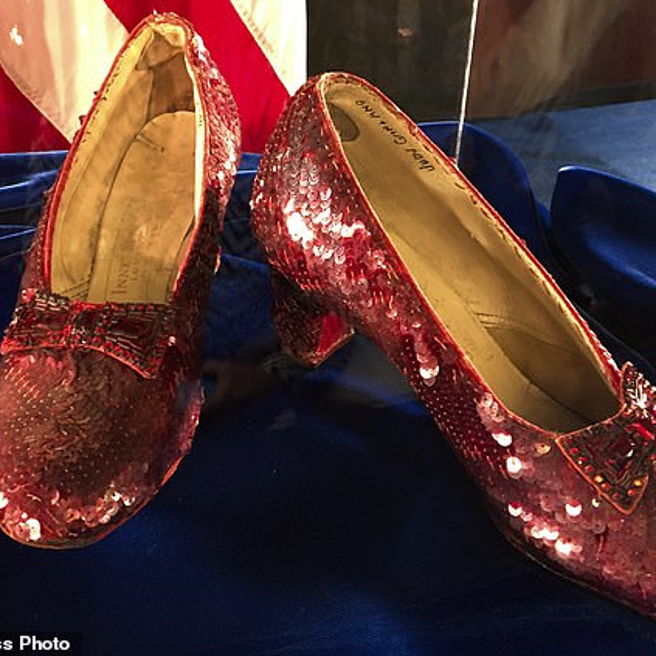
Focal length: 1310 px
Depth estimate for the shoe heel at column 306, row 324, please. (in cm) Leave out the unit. 47.5
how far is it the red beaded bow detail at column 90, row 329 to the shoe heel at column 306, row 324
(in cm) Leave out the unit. 9.5
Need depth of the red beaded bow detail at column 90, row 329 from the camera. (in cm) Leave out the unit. 40.6
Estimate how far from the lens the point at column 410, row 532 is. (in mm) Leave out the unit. 417
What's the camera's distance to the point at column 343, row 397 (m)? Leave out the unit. 0.468
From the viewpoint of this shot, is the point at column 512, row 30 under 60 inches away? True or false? true
